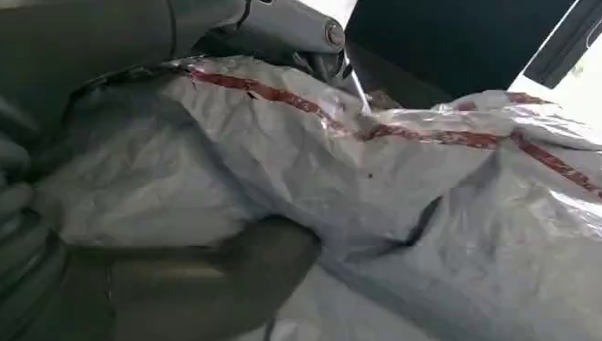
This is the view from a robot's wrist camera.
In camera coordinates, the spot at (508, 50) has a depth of 29.9 centimetres.
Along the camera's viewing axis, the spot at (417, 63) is 33.7 centimetres out.
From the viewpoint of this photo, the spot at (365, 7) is 33.5 centimetres away.
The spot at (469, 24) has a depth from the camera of 30.2 centimetres.
